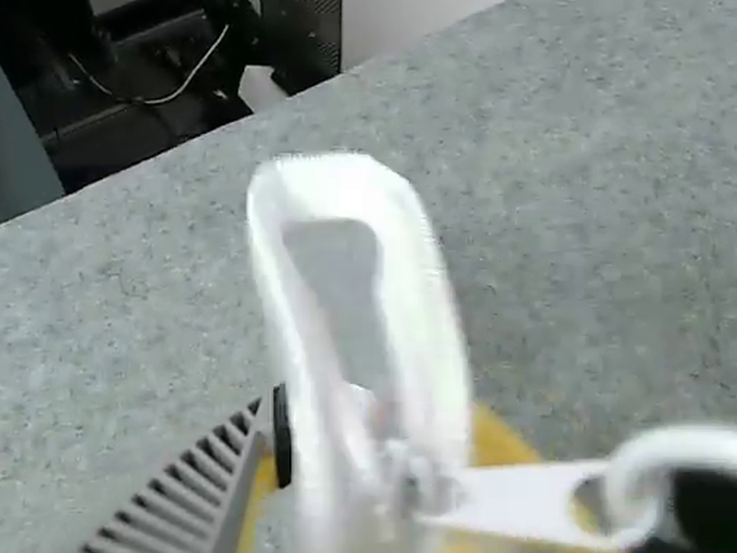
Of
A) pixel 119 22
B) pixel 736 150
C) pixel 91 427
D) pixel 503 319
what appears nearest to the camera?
pixel 91 427

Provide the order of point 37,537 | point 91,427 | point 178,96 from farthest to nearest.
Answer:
point 178,96
point 91,427
point 37,537

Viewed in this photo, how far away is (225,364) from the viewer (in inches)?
13.14

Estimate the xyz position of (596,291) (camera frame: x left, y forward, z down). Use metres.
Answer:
(-0.120, 0.363, 0.008)

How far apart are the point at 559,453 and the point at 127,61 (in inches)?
51.77

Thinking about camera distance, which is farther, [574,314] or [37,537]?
[574,314]

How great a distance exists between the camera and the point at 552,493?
9.1 cm

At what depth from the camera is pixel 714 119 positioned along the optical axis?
43.4 centimetres

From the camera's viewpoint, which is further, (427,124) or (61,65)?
(61,65)

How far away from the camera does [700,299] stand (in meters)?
0.363

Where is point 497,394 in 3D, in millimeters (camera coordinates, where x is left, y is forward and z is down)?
(-63, 329, 58)

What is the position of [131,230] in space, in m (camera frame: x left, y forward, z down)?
(0.137, 0.379, -0.027)

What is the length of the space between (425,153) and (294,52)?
91.2 centimetres

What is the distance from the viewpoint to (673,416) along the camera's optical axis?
1.070 feet

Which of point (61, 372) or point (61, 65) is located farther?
point (61, 65)

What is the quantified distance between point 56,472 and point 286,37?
1104 mm

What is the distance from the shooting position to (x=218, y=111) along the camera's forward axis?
1.296 m

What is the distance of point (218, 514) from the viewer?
0.300 ft

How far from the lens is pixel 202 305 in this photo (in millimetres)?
352

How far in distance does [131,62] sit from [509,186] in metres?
1.185

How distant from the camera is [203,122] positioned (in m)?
1.279

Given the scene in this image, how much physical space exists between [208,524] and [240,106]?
1.288 m

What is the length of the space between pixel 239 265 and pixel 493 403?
6.05 inches
